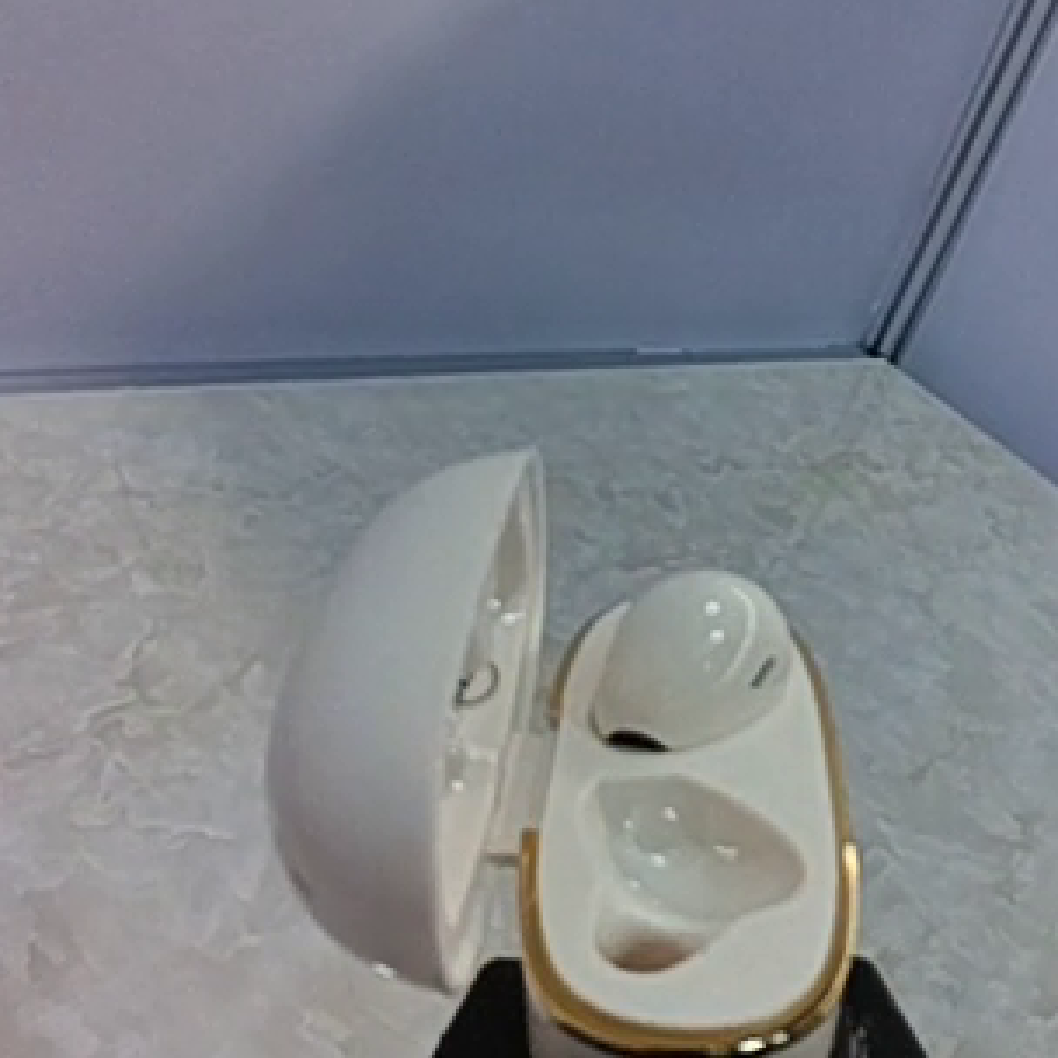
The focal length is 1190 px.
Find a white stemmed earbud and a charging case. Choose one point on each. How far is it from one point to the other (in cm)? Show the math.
White stemmed earbud: at (701, 659), depth ≈ 8.6 cm
Charging case: at (694, 871), depth ≈ 7.6 cm
Gap across the image ≈ 1.3 cm
Depth gap = 8.6 - 7.6 = 1.0 cm
Straight-line distance = sqrt(gap across the image^2 + depth gap^2) = sqrt(1.3^2 + 1.0^2) = 1.6 cm
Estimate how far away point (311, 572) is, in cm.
50.0
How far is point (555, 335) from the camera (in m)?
0.805
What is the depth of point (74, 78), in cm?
49.7
